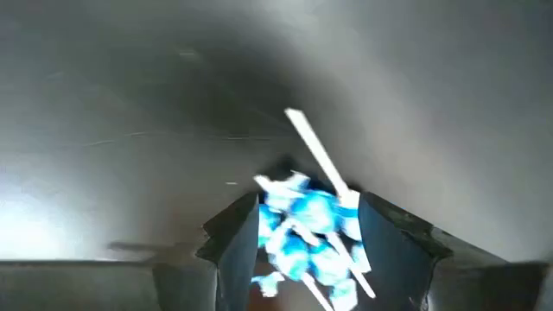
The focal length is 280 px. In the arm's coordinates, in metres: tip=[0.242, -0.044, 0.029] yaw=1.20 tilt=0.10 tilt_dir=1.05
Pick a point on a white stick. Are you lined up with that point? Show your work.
White stick: pixel (315, 151)
Where the gripper would land: (296, 173)
Error right in the picture ≈ 0.009 m
Error up in the picture ≈ 0.011 m
Picture right, in the arm's axes = (cos(yaw), sin(yaw)) = (cos(1.20), sin(1.20)) = (0.362, 0.932)
Picture up, in the arm's axes = (-sin(yaw), cos(yaw)) = (-0.932, 0.362)
Move = error right × picture right + error up × picture up = 0.009 × (0.362, 0.932) + 0.011 × (-0.932, 0.362) = (-0.007, 0.012) m
Goal = tip + move = (0.242, -0.044) + (-0.007, 0.012) = (0.235, -0.032) m
Length of the move = √((-0.007)² + 0.012²) = 0.014 m
Lined up (within 0.02 m)? 0.014 < 0.02, so yes
